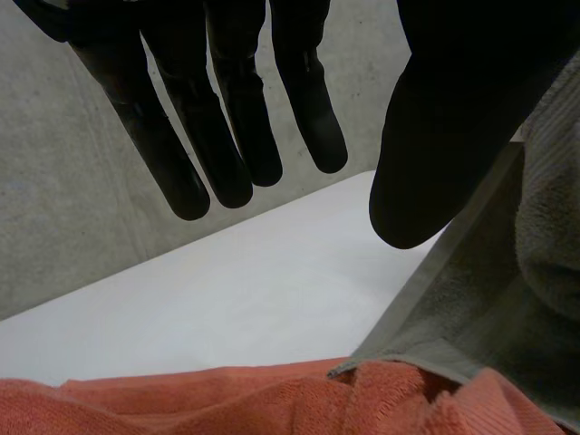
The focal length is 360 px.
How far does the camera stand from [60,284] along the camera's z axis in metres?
0.572

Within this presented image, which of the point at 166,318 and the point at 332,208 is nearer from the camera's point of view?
the point at 166,318

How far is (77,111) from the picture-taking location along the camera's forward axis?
552 mm

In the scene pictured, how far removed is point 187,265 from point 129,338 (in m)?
0.191

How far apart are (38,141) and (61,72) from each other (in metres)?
0.111

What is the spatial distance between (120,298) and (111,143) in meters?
0.257

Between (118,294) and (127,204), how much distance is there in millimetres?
165

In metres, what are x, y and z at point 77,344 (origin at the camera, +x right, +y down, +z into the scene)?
(-0.260, 0.152, 0.430)

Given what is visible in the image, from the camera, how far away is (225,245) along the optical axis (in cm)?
66.5

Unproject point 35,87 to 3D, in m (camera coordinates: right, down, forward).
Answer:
(-0.372, -0.195, 0.515)

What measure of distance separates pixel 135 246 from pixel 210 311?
268mm

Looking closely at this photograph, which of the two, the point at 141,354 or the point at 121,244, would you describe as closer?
the point at 141,354

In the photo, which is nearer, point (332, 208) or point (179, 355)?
point (179, 355)

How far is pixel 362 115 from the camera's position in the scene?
972mm

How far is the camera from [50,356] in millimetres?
413

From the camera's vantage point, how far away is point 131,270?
628 mm

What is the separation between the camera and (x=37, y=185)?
1.749 ft

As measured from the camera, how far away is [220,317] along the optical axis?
0.440 meters

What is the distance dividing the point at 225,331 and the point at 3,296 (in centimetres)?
37.3

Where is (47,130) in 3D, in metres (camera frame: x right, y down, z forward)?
(-0.367, -0.135, 0.531)

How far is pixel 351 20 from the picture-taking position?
0.890 meters
